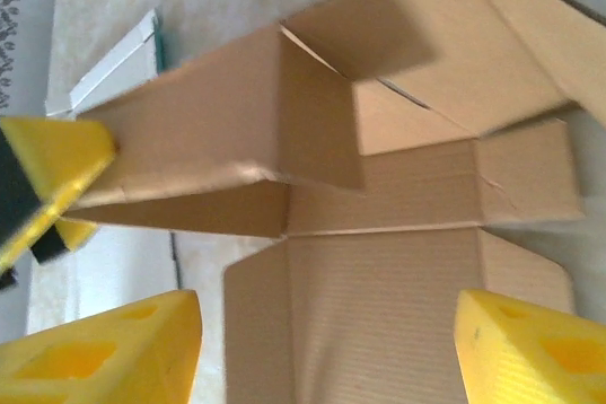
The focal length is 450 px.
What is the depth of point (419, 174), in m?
0.26
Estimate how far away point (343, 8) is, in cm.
12.7
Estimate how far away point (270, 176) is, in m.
0.13
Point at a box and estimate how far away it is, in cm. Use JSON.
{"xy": [457, 50], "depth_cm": 15.2}
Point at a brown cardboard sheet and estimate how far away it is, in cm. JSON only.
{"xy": [510, 176], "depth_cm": 23.0}
